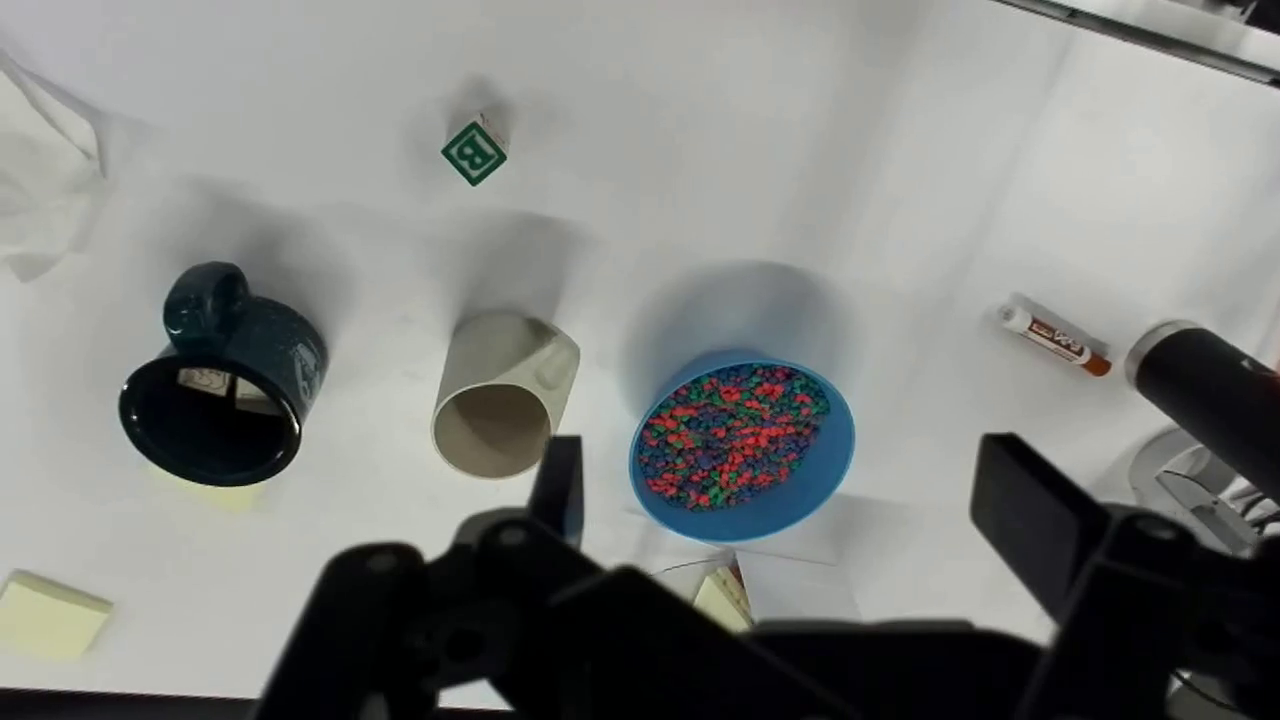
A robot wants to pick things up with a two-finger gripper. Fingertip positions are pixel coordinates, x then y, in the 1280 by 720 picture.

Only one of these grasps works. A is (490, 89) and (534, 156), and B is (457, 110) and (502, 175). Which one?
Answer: B

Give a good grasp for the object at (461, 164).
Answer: [[445, 171], [511, 119]]

